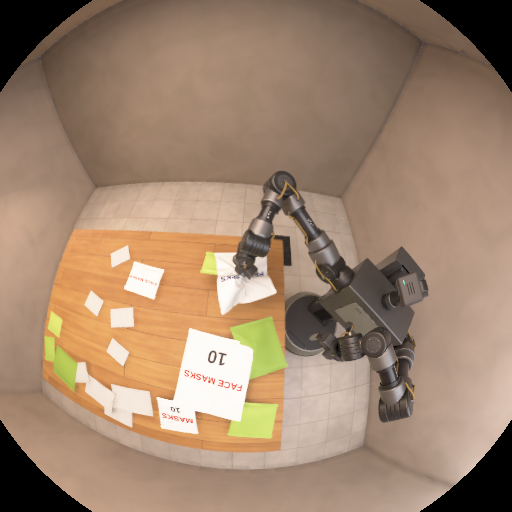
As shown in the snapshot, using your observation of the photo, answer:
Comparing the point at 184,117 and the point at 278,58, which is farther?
the point at 184,117

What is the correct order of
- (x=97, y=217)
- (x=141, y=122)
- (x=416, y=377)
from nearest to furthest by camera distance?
(x=416, y=377), (x=141, y=122), (x=97, y=217)

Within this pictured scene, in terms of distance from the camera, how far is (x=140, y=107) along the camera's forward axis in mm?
1193

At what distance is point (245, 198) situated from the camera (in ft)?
7.214

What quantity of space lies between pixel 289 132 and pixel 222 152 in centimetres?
79.2

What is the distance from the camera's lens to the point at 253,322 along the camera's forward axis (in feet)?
2.853

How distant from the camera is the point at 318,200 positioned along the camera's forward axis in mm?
2342

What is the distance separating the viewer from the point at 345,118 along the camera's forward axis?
1349mm

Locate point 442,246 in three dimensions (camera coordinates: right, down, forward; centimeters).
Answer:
(134.4, -6.8, 82.6)

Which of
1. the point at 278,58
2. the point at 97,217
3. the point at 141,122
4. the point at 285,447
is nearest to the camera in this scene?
the point at 278,58

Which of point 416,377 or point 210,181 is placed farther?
point 210,181

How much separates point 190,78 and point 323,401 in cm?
324.2

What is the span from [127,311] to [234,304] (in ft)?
2.017

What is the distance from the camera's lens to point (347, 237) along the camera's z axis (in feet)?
6.937

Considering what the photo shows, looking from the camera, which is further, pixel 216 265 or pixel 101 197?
pixel 101 197

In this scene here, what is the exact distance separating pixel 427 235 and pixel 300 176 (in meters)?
1.648

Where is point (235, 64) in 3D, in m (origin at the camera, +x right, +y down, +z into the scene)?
(-0.177, -1.650, 0.947)

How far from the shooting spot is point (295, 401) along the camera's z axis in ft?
4.109

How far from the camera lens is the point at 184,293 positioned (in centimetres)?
90.6

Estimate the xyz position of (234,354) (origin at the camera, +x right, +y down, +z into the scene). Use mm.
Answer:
(-102, 466, 777)

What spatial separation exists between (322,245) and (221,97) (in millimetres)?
1686

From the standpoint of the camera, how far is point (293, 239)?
6.562ft

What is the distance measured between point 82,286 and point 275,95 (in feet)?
7.208
